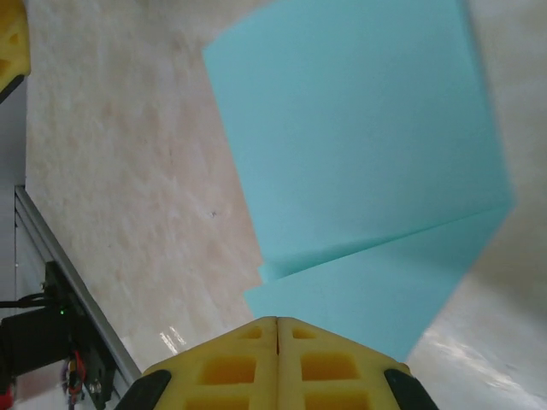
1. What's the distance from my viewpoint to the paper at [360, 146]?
5.2 inches
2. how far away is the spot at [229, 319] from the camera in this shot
7.8 inches
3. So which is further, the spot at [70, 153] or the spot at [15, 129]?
the spot at [15, 129]
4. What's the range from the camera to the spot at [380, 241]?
5.1 inches
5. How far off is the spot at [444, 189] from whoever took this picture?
4.4 inches
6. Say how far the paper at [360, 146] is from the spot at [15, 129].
23.1 inches
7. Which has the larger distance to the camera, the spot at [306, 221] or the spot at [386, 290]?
the spot at [306, 221]
